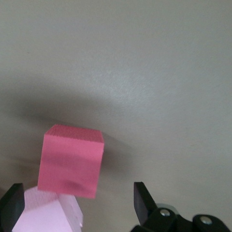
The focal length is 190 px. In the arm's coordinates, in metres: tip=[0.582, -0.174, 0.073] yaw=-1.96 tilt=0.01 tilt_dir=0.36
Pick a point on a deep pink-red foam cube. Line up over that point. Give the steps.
Deep pink-red foam cube: pixel (73, 160)
Going straight down, the gripper lands at: (80, 179)
Offset right in the image ~ -0.006 m
Offset up in the image ~ 0.018 m
Image right, in the arm's axes = (cos(yaw), sin(yaw)) = (cos(-1.96), sin(-1.96)) = (-0.379, -0.925)
Image up, in the arm's axes = (-sin(yaw), cos(yaw)) = (0.925, -0.379)
Move = offset right * image right + offset up * image up = -0.006 * (-0.379, -0.925) + 0.018 * (0.925, -0.379) = (0.019, -0.001) m
Goal = tip + move = (0.582, -0.174) + (0.019, -0.001) = (0.601, -0.175) m
Distance to move = sqrt(0.019**2 + (-0.001)**2) = 0.019 m
Lined up before moving (within 0.02 m)? 0.019 < 0.02, so yes
